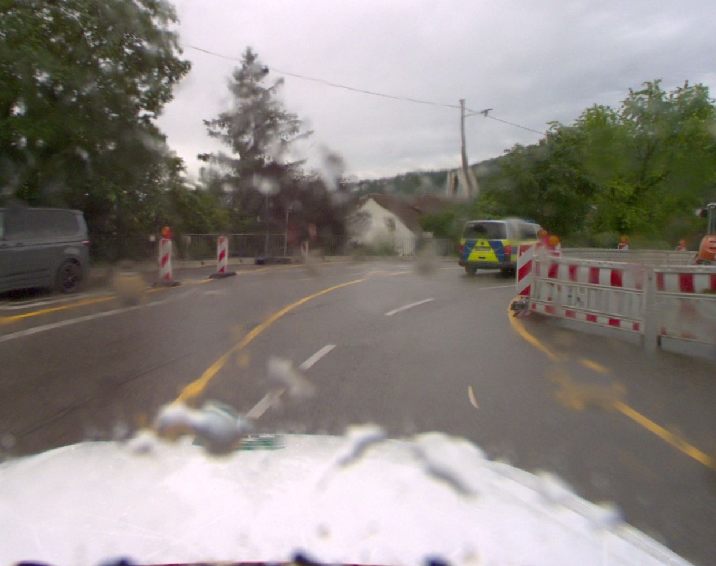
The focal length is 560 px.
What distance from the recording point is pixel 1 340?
6.69 m

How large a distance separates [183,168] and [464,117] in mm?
17947

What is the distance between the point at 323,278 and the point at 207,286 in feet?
13.8

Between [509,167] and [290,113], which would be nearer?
[290,113]

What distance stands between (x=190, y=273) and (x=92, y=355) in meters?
10.7

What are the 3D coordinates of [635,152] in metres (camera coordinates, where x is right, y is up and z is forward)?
(22.16, 10.98, 52.22)

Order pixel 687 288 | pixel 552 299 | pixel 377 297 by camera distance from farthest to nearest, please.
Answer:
pixel 377 297 > pixel 552 299 > pixel 687 288

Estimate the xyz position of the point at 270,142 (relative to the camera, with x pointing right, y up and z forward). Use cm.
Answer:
(-527, 814, 3223)

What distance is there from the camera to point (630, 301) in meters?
9.20

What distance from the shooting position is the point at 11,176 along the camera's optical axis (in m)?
14.7

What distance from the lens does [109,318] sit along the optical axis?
28.5ft

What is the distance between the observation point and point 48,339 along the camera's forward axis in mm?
6890

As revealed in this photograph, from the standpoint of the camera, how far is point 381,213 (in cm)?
5800

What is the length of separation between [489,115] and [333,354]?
1215 inches

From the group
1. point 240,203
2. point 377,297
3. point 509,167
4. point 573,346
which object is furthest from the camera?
point 509,167

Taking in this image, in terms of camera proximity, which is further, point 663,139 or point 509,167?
point 663,139

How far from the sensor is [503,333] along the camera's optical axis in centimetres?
903

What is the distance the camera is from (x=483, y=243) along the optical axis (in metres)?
20.3

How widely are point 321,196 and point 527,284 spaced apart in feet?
62.0

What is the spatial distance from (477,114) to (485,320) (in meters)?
25.9

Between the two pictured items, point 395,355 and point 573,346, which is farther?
point 573,346

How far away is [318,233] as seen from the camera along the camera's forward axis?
28.9 meters

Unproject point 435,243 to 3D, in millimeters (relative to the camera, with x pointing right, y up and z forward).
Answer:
(3985, 2289, 33477)
